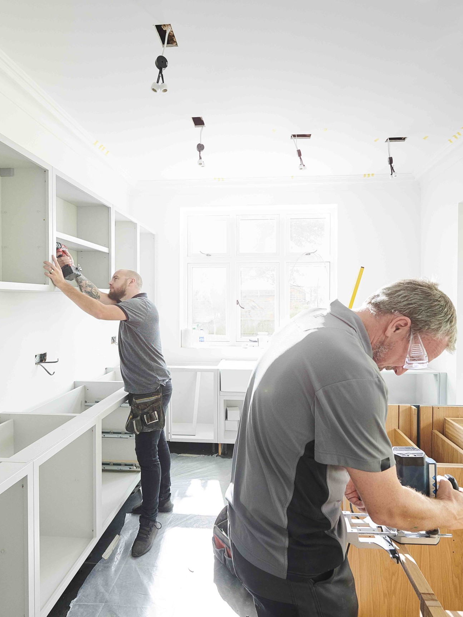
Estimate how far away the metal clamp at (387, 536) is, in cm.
115.6
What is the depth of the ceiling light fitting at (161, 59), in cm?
190.8
